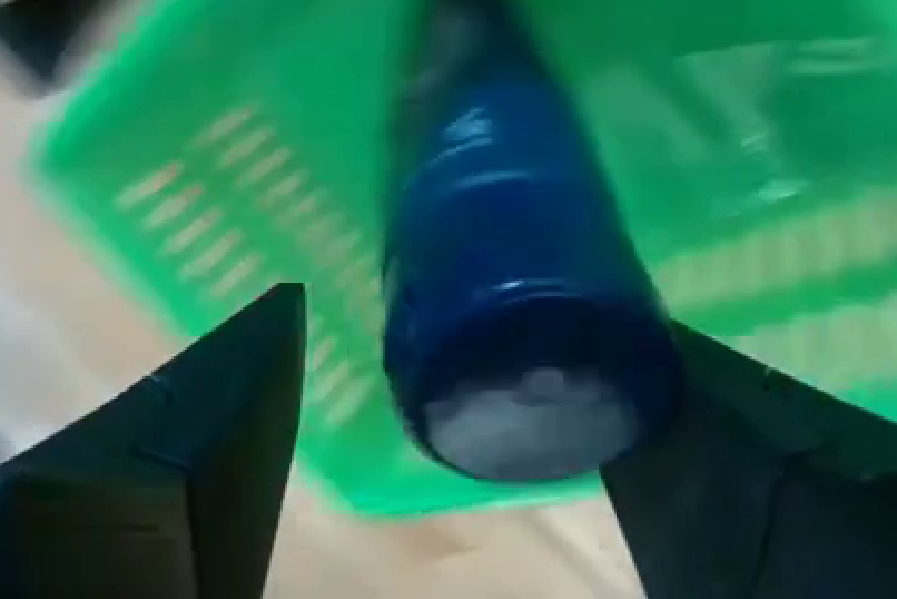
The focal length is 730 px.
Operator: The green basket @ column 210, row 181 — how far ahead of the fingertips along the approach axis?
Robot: 0.069m
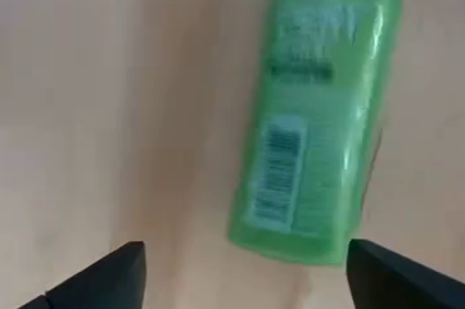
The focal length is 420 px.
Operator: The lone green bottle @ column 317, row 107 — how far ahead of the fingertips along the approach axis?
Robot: 0.018m
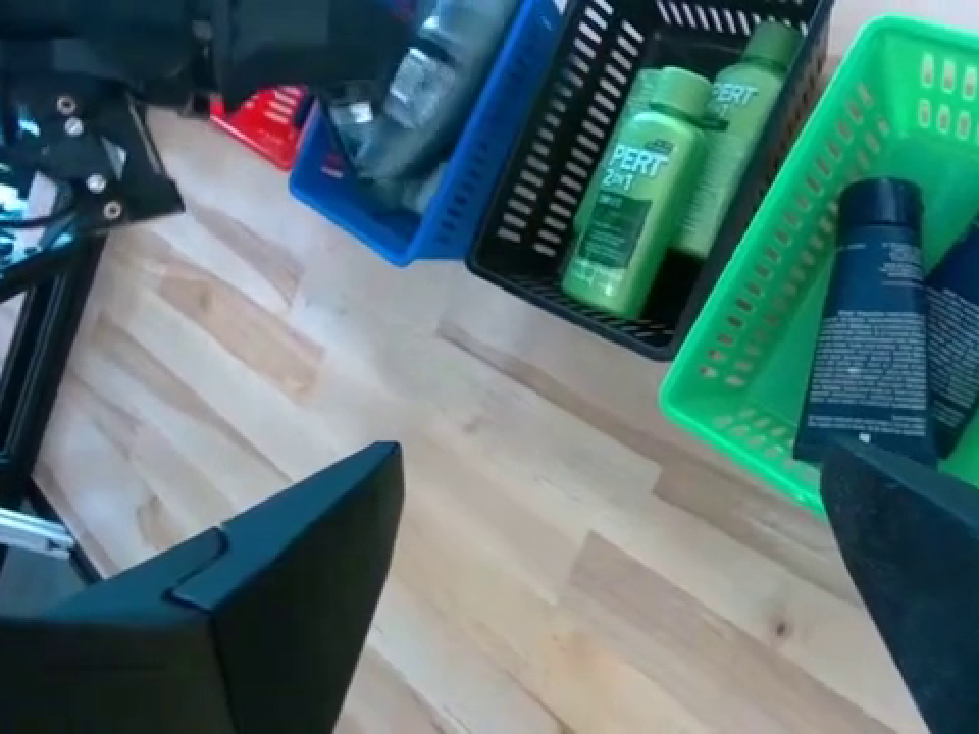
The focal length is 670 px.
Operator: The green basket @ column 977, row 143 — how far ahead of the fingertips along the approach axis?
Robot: 0.156m
